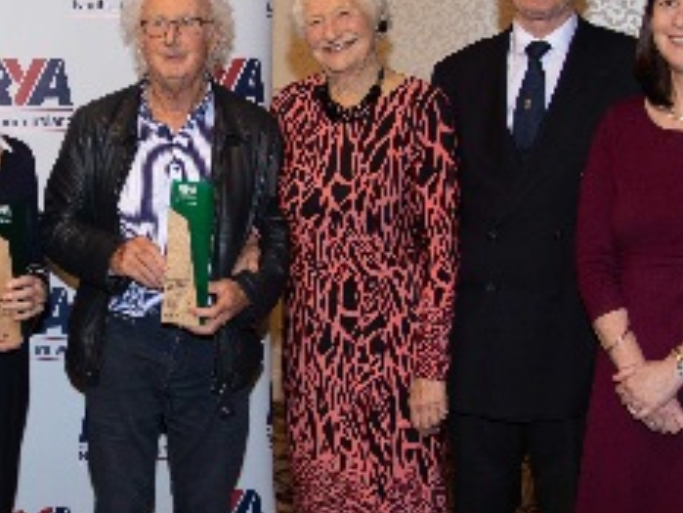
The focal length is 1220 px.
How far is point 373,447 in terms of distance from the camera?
2.95m

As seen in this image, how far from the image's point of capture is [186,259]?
271 cm

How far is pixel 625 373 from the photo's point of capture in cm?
264

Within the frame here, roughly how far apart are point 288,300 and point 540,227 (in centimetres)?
62

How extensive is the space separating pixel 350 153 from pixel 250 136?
0.24 metres

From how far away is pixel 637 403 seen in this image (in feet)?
8.62

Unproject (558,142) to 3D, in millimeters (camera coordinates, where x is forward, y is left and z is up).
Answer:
(2860, -472, 260)

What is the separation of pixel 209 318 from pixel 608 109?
39.1 inches

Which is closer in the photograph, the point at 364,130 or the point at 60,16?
the point at 364,130

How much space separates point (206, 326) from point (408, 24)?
4442 millimetres

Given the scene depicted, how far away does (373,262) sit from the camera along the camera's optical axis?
288cm

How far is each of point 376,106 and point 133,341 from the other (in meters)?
0.80

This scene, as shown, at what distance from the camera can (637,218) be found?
265 cm

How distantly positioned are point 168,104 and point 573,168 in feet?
3.08

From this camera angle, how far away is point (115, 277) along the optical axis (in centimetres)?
281

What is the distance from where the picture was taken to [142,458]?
298 centimetres

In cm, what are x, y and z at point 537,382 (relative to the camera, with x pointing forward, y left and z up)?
(289, -43, -28)

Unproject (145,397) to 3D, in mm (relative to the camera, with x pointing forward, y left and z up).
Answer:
(2942, 479, -343)

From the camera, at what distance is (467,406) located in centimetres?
293
